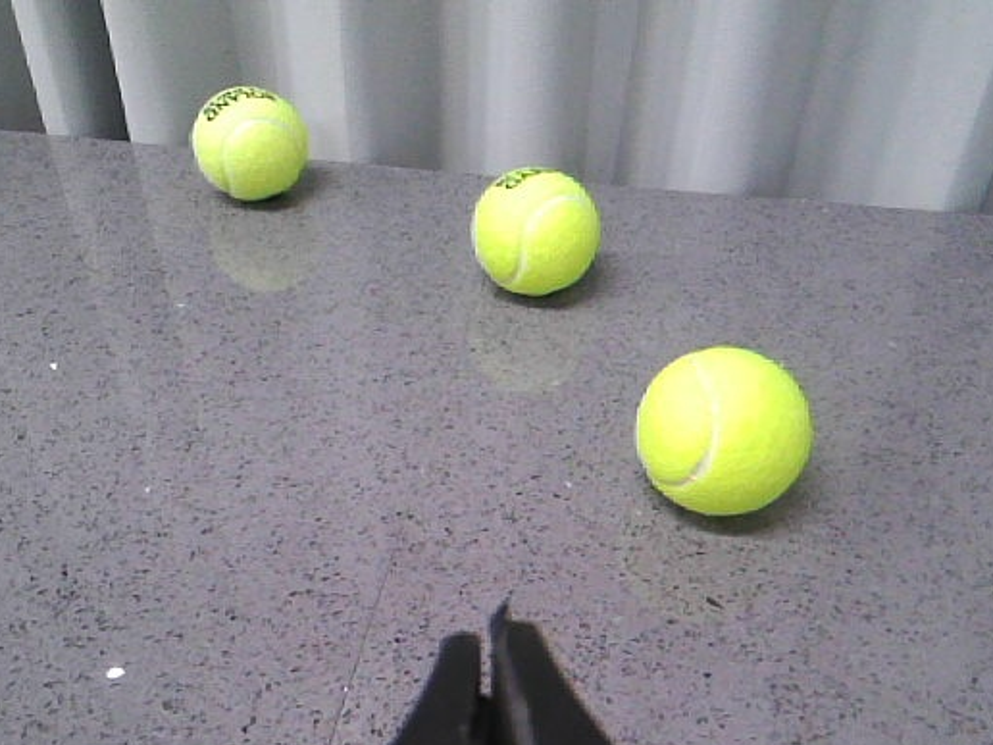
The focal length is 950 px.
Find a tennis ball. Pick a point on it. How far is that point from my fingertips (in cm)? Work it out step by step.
Where the fingertips would meet: at (499, 699), depth ≈ 11.7 cm
Tennis ball: at (722, 422), depth ≈ 35.2 cm
Ahead = object depth − fingertip depth = 35.2 − 11.7 = 23.5 cm
Right of the fingertips ≈ 8.9 cm
Down from the fingertips ≈ -3.8 cm
Straight-line distance = √(ahead² + right² + down²) = √(23.5² + 8.9² + (-3.8)²) = 25.4 cm
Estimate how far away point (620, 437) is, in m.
0.427
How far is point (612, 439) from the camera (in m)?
0.426
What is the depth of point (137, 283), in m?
0.523
